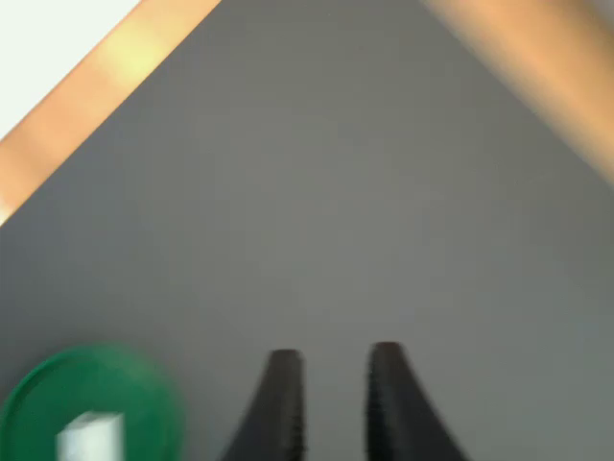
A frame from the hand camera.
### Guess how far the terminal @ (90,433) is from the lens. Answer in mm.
270 mm

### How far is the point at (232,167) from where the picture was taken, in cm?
30.6 cm

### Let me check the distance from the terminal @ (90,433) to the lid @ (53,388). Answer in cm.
3.1 cm

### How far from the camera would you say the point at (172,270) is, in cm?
29.8 cm

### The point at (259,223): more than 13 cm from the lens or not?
yes

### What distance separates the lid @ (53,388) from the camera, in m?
0.283 m

